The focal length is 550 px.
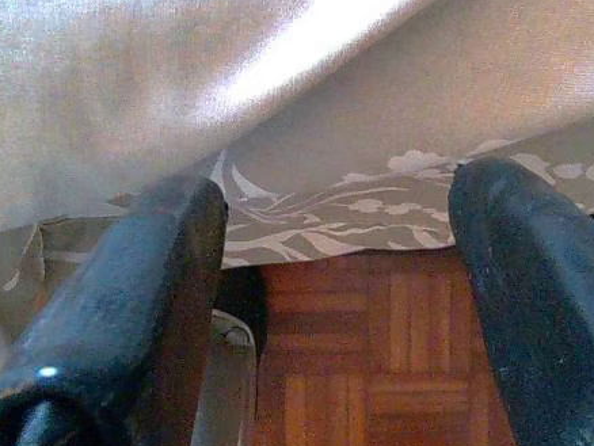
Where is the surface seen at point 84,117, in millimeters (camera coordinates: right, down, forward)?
(-48, -24, 128)

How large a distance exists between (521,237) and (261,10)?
0.069 m

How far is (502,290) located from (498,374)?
13 mm

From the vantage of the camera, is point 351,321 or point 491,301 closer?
point 491,301

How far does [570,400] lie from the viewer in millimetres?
59

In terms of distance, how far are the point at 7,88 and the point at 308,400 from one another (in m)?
0.824

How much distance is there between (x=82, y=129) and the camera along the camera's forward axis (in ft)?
0.428

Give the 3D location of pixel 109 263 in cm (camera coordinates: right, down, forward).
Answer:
(-2.2, 0.5, 6.6)

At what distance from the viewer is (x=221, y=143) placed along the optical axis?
5.09 inches

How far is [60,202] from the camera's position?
155 mm

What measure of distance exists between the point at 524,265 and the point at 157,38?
8.4 cm

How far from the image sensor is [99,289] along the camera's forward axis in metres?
0.063

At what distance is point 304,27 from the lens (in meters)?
0.110

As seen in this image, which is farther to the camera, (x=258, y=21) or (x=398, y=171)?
(x=398, y=171)

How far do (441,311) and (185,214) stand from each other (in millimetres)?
807

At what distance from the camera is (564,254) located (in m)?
0.064

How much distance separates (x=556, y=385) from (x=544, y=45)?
0.284 feet

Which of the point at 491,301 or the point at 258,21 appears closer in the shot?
the point at 491,301

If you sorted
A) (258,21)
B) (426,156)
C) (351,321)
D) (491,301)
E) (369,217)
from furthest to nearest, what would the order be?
(351,321), (369,217), (426,156), (258,21), (491,301)

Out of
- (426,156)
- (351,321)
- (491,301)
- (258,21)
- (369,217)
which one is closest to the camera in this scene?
(491,301)

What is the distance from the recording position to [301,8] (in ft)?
0.357

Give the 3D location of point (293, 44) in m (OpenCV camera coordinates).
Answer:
(-0.001, -0.036, 0.112)

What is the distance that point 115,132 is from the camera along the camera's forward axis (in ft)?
0.425
